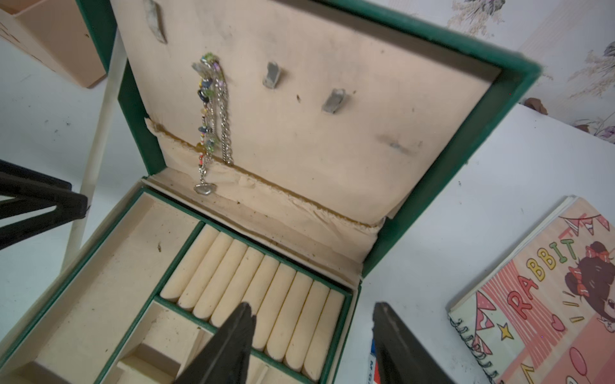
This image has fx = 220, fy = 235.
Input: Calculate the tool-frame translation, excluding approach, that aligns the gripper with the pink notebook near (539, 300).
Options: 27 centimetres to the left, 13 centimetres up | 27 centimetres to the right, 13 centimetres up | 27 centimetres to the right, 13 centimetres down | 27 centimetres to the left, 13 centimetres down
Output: 27 centimetres to the right, 13 centimetres down
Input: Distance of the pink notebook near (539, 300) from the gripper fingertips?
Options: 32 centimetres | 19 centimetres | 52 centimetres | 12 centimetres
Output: 32 centimetres
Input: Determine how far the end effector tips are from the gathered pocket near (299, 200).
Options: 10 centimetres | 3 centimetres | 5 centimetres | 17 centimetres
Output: 10 centimetres
